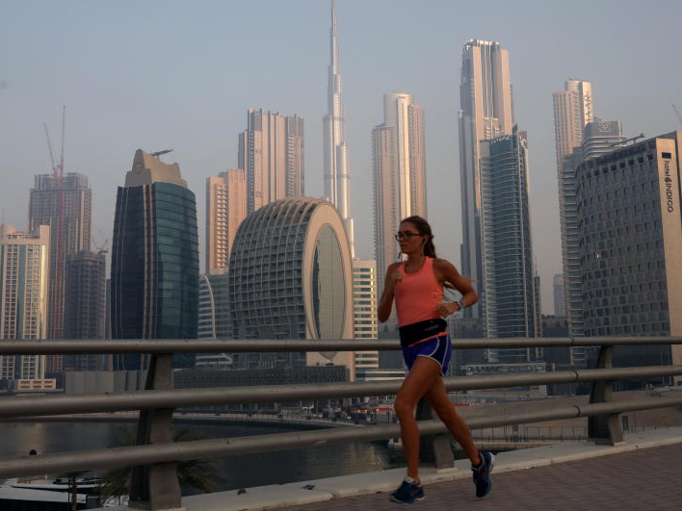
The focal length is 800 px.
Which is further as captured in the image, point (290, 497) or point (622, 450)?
point (622, 450)

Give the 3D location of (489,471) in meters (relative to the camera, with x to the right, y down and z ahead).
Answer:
(0.98, 1.42, 5.32)

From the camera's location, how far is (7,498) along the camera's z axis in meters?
43.0

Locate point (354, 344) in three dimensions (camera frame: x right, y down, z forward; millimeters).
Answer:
(86, 589, 5342)

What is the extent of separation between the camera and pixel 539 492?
18.2 ft

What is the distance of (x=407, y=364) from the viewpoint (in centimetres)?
551

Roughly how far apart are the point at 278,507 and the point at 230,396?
2.68 ft

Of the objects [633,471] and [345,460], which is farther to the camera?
[345,460]

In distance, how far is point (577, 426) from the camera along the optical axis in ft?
254

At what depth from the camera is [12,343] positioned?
13.6 ft

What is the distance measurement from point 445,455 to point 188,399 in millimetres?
2434

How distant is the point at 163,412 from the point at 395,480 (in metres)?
1.94

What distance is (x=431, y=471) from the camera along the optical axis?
622 cm

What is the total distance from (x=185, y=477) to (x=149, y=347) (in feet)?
52.8

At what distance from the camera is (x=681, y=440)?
794cm

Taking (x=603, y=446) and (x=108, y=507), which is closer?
(x=108, y=507)

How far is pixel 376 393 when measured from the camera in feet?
19.2

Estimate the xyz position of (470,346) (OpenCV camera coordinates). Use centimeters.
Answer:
(105, 75, 655)

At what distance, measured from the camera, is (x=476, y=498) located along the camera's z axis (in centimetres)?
535

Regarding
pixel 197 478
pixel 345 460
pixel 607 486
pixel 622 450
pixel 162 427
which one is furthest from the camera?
pixel 345 460

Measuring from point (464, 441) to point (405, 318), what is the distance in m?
0.93

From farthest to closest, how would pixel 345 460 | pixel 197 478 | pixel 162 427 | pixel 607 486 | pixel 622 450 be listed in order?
pixel 345 460, pixel 197 478, pixel 622 450, pixel 607 486, pixel 162 427

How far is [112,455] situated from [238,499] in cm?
114
